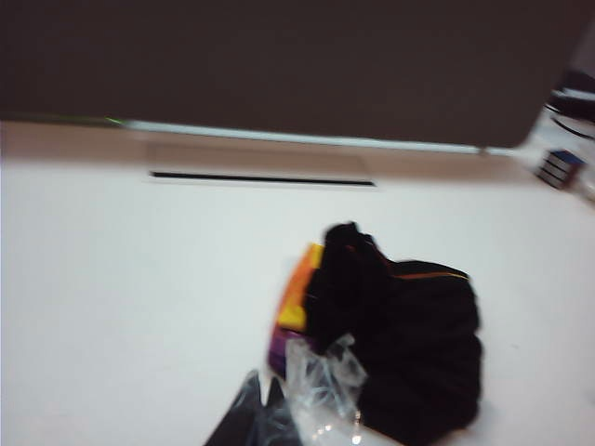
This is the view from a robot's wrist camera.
The distance from the camera to the hem @ (297, 293) is 48.3 cm.
The distance between the lens and the spot at pixel (499, 207) is 77.6 cm.
Out of the spot at pixel (267, 63) and the spot at pixel (323, 274), closest to the camera is the spot at pixel (323, 274).
By my estimate, the spot at pixel (284, 102) is 73.4 cm from the camera.
The camera is separated from the spot at pixel (271, 32) by 64.0 cm.
Looking at the spot at pixel (184, 92) and the spot at pixel (514, 150), what sits nearer the lens is the spot at pixel (184, 92).
The straight-line distance between the hem @ (297, 293) and the spot at pixel (284, 102) is 38.5 cm.
